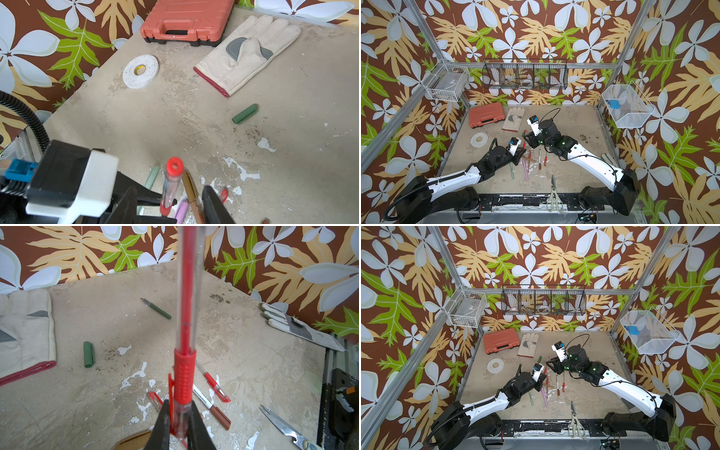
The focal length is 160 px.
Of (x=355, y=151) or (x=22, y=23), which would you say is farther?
(x=22, y=23)

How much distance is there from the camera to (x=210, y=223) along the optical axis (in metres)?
0.076

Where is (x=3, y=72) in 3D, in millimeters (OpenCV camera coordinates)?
(-496, -104, 422)

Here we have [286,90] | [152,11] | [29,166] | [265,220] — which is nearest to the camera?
[29,166]

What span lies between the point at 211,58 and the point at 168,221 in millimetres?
380

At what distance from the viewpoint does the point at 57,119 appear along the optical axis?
52.0 cm

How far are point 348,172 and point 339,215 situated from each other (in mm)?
65

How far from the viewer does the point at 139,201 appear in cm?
17.2

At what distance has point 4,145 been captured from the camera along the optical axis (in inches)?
20.36

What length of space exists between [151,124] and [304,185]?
0.314m

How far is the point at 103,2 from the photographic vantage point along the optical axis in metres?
0.529

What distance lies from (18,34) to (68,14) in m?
0.144

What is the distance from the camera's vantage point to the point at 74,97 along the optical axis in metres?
0.546

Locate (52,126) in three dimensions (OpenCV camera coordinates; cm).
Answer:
(-41.6, 4.5, 51.1)

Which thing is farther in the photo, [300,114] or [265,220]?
[300,114]

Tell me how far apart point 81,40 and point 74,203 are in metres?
0.593

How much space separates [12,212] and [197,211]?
252 millimetres

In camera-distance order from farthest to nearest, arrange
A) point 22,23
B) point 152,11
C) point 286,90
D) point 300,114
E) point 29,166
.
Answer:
point 152,11, point 22,23, point 286,90, point 300,114, point 29,166

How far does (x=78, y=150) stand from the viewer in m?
0.103

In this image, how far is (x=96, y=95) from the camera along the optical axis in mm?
521

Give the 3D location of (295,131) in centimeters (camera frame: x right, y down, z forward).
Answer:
(21.7, 3.3, 33.3)

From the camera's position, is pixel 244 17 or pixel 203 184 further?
pixel 244 17

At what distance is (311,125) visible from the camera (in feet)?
1.086
